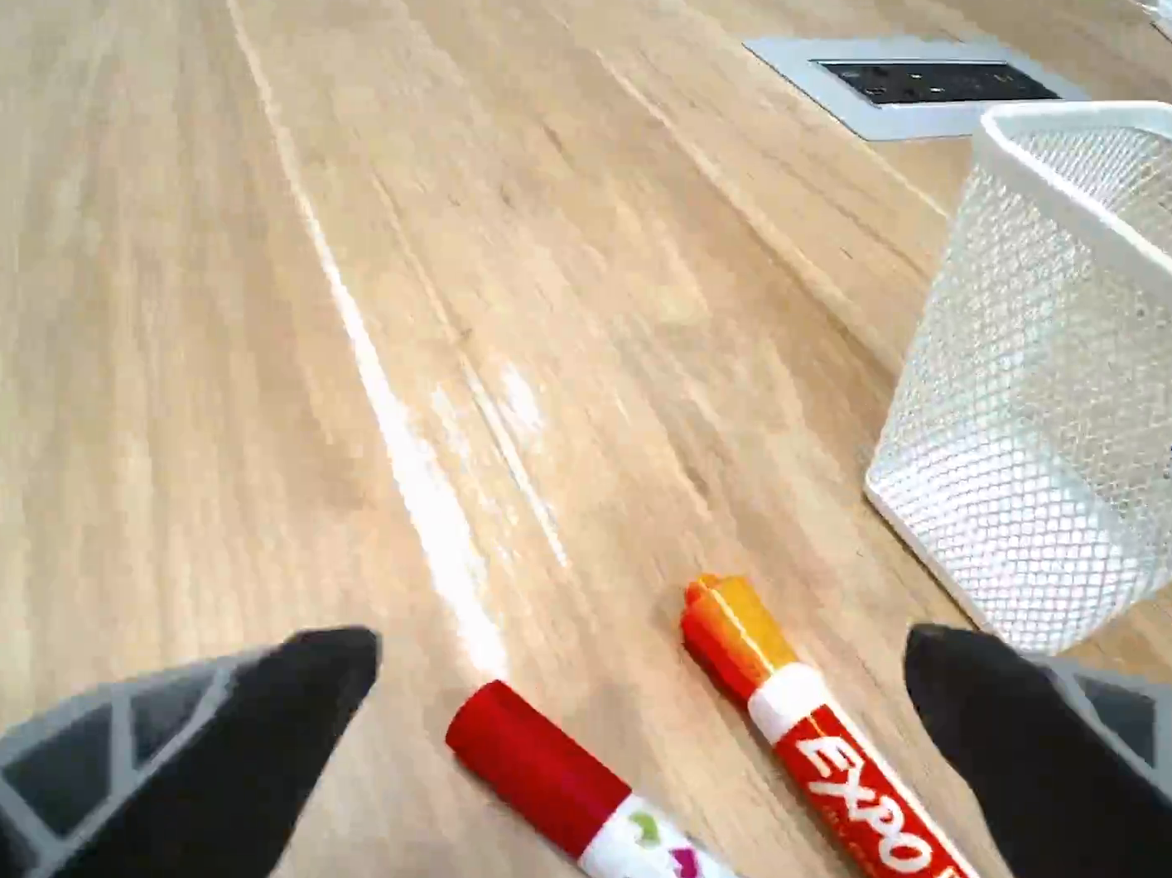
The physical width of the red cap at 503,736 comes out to 17 millimeters.
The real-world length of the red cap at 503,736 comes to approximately 35 millimeters.
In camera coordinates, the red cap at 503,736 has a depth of 151 millimeters.
